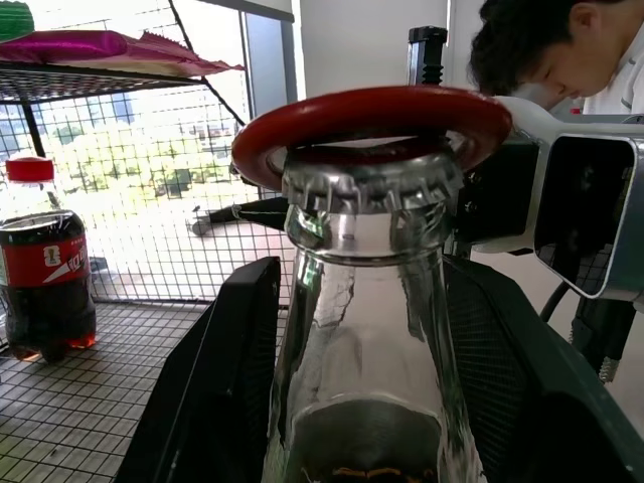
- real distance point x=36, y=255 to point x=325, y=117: 32.0 centimetres.
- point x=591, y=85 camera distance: 74.3 centimetres.
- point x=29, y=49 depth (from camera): 17.4 centimetres.
